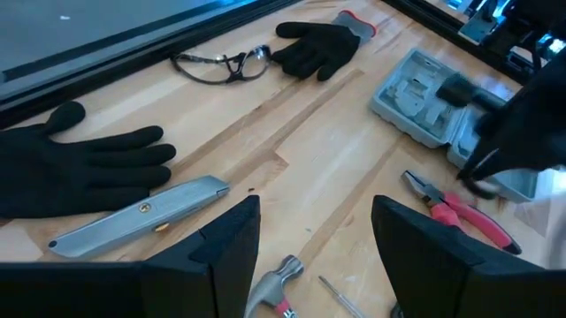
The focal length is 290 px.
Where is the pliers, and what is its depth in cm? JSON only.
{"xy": [445, 203], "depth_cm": 34.5}
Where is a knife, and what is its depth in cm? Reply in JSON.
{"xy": [146, 217], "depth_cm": 25.2}
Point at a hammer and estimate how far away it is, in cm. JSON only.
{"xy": [266, 294], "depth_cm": 23.9}
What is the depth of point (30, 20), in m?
1.51
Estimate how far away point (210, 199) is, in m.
0.28
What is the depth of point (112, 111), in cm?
32.6
